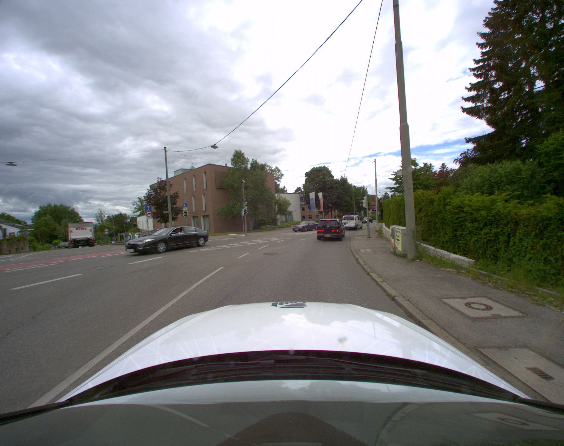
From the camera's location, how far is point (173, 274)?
640cm

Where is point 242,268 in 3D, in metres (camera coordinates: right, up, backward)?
(-1.49, -1.55, -7.18)

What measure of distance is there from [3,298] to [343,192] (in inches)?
2030

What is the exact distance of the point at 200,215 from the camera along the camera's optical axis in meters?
32.4

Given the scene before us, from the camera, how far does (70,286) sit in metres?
5.58

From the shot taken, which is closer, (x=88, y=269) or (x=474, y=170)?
(x=88, y=269)

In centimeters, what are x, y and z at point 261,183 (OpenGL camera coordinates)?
(-342, 532, -2947)

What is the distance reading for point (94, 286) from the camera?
5511 millimetres

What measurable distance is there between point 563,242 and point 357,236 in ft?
47.5

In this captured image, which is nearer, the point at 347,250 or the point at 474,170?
the point at 347,250

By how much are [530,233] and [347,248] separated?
7786mm

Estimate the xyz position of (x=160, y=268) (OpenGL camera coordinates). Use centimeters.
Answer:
(-445, -162, -747)

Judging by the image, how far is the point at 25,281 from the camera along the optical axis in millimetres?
6490

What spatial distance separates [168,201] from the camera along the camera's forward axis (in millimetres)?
27792

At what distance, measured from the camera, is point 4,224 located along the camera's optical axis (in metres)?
51.7

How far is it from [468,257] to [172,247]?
43.9ft

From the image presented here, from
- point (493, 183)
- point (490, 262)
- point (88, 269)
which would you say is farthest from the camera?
point (493, 183)

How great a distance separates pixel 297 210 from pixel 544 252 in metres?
47.6

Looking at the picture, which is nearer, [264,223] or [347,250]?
[347,250]

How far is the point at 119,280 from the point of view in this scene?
6050 millimetres

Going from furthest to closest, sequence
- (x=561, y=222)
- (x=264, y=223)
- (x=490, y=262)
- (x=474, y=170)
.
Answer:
(x=264, y=223) > (x=474, y=170) > (x=490, y=262) > (x=561, y=222)

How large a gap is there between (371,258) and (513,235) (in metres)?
3.96

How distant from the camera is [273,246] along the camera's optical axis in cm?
1303
